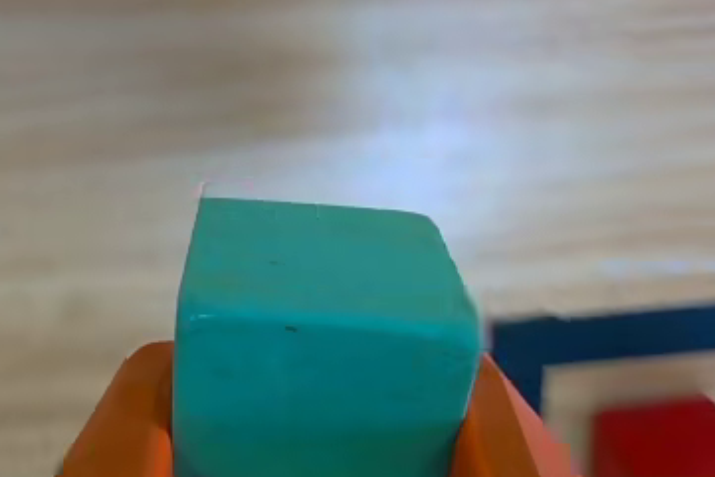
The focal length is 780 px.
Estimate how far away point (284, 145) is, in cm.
22.3
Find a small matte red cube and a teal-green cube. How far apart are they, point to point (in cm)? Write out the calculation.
Small matte red cube: pixel (682, 440), depth: about 24.4 cm
Teal-green cube: pixel (329, 335), depth: about 10.0 cm
Offset in the image plane: about 13.1 cm
Depth offset = 24.4 - 10.0 = 14.4 cm
Straight-line distance = sqrt(offset in the image plane^2 + depth offset^2) = sqrt(13.1^2 + 14.4^2) = 19.5 cm
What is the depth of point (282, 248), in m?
0.113
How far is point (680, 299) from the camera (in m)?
0.245
